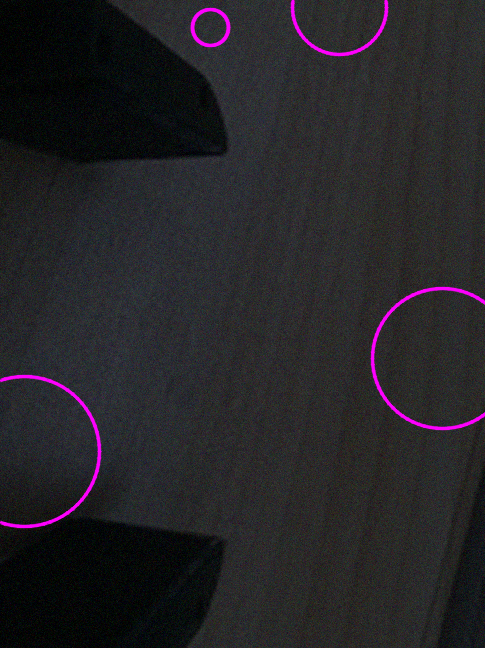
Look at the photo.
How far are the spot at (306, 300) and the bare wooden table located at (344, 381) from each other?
0.7 in
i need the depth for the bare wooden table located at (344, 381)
5.2 in
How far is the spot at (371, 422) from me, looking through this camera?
5.4 in
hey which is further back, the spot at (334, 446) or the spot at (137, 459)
The spot at (334, 446)
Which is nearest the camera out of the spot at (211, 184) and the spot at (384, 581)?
The spot at (211, 184)
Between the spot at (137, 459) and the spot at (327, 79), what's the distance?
2.8 in
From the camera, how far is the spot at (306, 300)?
5.0 in
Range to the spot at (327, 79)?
5.0 in
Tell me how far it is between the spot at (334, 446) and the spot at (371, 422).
0.4 in
